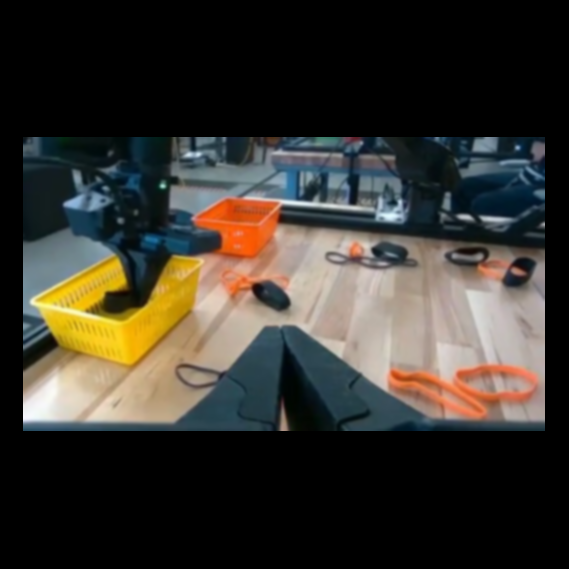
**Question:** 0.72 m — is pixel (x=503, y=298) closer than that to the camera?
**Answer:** yes

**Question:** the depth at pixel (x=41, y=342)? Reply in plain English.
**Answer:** I'd estimate 0.358 m.

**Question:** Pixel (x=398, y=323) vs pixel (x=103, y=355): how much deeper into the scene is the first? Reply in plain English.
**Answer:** Approximately 0.094 m.

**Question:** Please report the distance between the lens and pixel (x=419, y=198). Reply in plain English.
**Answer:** It's roughly 0.704 m from the lens.

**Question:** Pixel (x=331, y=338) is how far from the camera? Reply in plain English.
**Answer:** 0.417 m, roughly.

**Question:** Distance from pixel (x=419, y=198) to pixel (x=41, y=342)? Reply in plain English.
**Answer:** Best guess: 0.619 m.

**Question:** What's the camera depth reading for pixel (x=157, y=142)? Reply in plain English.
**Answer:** Roughly 0.368 m from the viewpoint.

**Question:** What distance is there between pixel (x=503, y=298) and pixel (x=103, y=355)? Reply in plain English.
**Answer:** Around 0.472 m, point to point.

